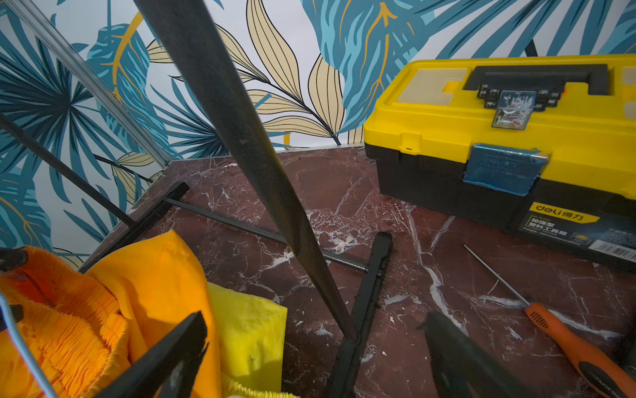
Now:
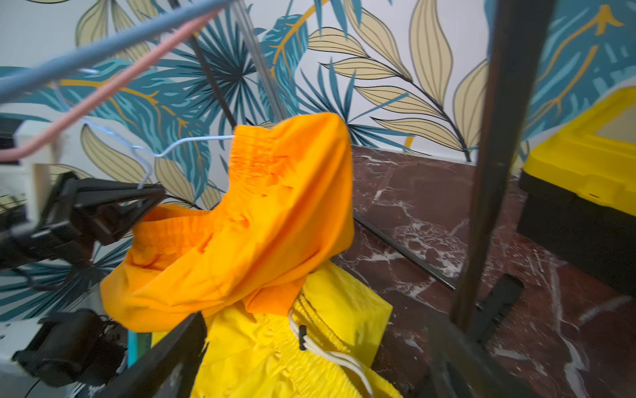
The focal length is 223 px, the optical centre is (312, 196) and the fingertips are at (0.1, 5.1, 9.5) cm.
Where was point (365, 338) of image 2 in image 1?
[262, 358]
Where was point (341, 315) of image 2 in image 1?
[230, 347]
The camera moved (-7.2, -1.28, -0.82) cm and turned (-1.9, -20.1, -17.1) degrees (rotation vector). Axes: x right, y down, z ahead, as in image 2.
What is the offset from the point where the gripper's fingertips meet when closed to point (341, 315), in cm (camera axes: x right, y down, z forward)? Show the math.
Match in image 1: (230, 347)
Lens distortion: small
Without the rotation = (230, 347) rotated by (1.9, 20.1, 17.1) degrees = (277, 307)
Parallax in x = 277 − 341 = -64 px
Pixels from centre = 277 − 312 = -35 px
Depth = (focal length × move right − pixels from centre × move ahead) / parallax = (223 × (-7.2) − (-35) × (-0.82)) / (-64) = (-1605.6 − 28.7) / (-64) = -1634.3 / (-64) = 25.5 cm
Right of the camera ≈ 3.4 cm
Down from the camera ≈ 12.8 cm
Offset = (right, down, depth) − fingertips = (3.4, 12.8, 25.5) − (0.1, 5.1, 9.5) = (3.3, 7.7, 16.0) cm
Between the fingers? no
